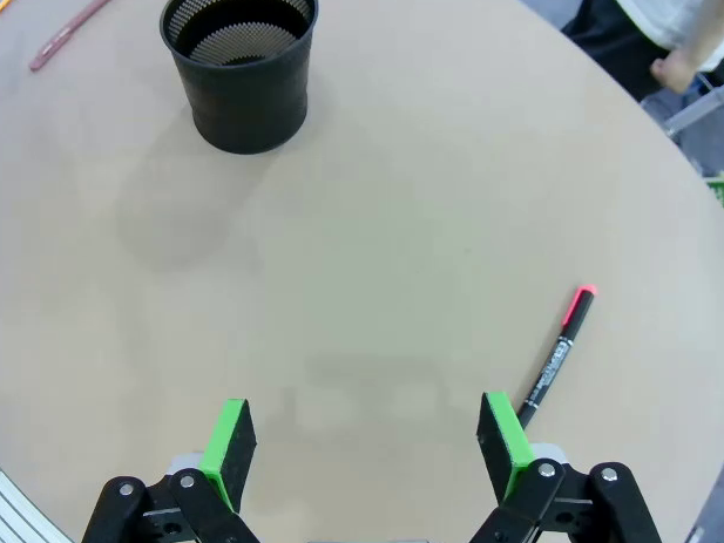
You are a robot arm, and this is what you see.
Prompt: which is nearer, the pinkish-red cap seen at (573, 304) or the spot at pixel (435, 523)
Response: the spot at pixel (435, 523)

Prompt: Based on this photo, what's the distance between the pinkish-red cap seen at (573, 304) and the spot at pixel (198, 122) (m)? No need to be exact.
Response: about 0.29 m

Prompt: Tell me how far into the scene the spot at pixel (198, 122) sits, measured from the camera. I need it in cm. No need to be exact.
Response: about 25 cm

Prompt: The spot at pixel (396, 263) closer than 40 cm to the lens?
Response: yes

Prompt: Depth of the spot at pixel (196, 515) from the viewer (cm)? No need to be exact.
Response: about 8 cm

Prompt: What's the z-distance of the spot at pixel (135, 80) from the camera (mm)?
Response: about 271 mm

